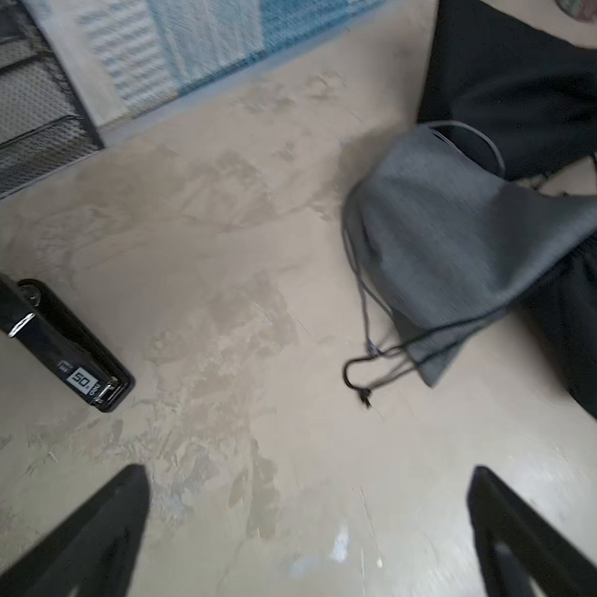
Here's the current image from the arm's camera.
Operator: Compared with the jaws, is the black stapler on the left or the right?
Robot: Left.
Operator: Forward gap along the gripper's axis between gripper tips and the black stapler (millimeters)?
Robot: 169 mm.
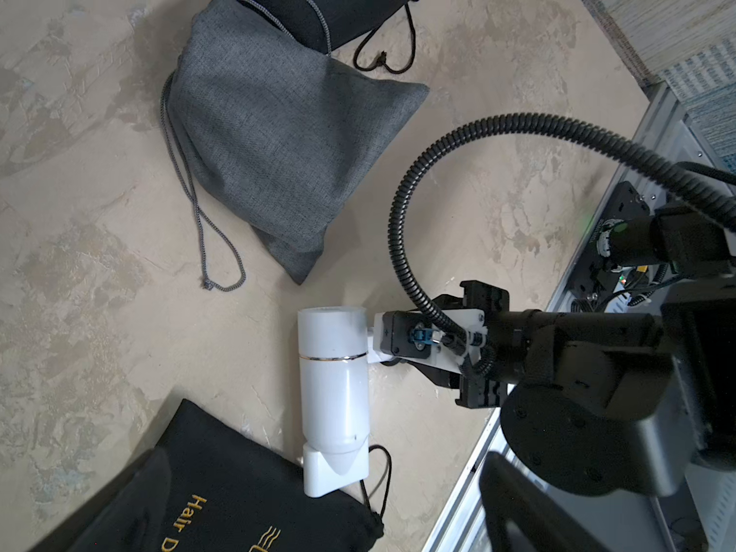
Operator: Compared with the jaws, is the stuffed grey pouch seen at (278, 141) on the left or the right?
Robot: Left.
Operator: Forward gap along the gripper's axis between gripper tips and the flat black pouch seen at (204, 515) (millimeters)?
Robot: 113 mm.
